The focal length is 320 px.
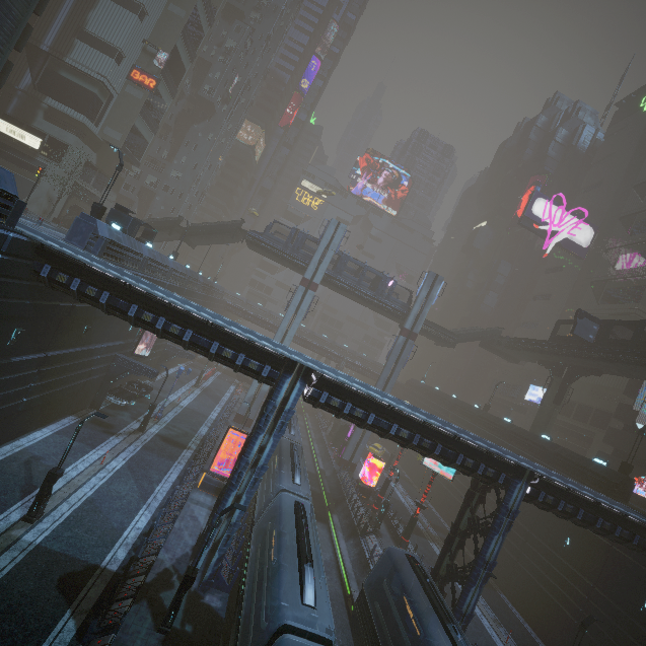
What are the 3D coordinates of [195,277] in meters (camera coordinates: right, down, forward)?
(-15.70, -5.57, 39.79)

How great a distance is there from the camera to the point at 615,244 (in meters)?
53.1

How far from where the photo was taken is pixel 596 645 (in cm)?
2163

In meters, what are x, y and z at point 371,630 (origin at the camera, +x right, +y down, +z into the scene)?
(2.37, 15.01, 15.81)

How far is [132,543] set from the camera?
646 inches

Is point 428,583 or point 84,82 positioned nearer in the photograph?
point 428,583

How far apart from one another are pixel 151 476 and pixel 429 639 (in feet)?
60.7

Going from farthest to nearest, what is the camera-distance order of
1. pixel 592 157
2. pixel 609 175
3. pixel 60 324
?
pixel 592 157
pixel 609 175
pixel 60 324

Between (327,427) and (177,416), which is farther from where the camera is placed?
(327,427)

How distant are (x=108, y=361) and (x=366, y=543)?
25480 millimetres

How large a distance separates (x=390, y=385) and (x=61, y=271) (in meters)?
34.6

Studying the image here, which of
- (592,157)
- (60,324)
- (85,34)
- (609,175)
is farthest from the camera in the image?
(592,157)

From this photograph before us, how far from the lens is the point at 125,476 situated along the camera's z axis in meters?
20.9

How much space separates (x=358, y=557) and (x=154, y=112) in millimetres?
57559

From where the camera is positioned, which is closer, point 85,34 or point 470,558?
point 470,558

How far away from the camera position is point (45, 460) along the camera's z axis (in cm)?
1899

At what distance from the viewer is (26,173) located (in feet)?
122

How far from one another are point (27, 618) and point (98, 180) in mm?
49391

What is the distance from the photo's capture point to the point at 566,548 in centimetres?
2606

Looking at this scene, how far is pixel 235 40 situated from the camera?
2230 inches

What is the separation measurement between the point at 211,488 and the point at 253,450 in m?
10.3

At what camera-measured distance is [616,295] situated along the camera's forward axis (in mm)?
49543

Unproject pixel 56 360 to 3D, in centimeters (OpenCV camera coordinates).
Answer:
(-1602, 227, 1944)
